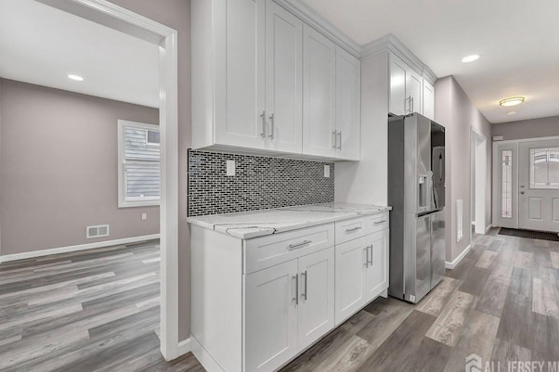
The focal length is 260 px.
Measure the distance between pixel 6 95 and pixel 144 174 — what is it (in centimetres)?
206

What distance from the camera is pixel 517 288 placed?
9.08 feet

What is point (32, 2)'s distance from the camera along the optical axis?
214 centimetres

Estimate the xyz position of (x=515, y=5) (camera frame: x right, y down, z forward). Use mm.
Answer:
(1906, -1458, 2088)

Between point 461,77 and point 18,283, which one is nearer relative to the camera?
point 18,283

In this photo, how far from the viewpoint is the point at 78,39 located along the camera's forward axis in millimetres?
2677

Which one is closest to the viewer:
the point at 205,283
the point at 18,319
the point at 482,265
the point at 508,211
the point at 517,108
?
the point at 205,283

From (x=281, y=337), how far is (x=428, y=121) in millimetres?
2388

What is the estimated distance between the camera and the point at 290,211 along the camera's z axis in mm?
2171

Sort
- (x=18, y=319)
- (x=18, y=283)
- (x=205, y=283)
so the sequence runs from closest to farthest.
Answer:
(x=205, y=283) → (x=18, y=319) → (x=18, y=283)

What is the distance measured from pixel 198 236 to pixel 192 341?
0.75m

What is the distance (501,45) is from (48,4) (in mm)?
3827

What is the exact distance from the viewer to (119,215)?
4624 millimetres

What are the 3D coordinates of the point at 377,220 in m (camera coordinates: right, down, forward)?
(0.91, 0.32, 2.39)

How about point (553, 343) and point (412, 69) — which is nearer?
point (553, 343)

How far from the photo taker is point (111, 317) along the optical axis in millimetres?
2245

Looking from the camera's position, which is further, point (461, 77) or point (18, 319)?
point (461, 77)

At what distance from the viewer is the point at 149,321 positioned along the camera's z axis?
2195mm

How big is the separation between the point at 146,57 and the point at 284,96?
6.78 ft

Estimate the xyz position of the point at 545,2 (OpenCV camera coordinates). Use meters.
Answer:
(2.11, -1.46, 2.05)

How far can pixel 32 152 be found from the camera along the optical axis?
387 cm

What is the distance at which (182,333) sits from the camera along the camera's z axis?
1.77 metres

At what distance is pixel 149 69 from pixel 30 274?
2.93 meters
